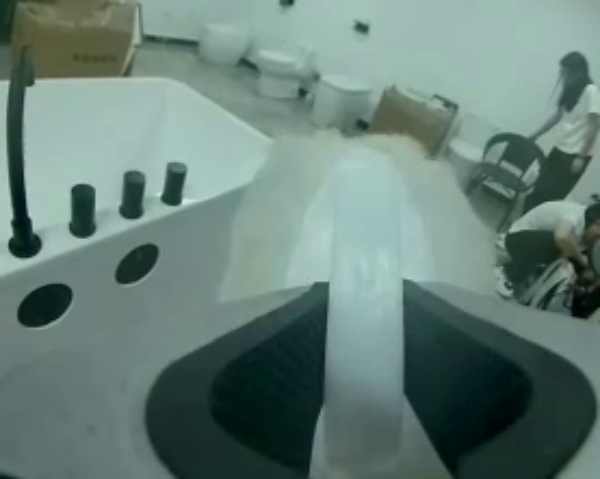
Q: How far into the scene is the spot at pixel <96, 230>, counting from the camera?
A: 57.4 cm
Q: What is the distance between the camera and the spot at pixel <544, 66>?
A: 214.5 cm
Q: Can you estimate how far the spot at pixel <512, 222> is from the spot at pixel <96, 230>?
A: 286.0 cm
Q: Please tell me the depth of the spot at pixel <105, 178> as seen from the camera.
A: 118.0 cm
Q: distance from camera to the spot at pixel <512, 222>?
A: 247.6 cm
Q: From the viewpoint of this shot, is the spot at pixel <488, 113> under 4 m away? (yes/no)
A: yes
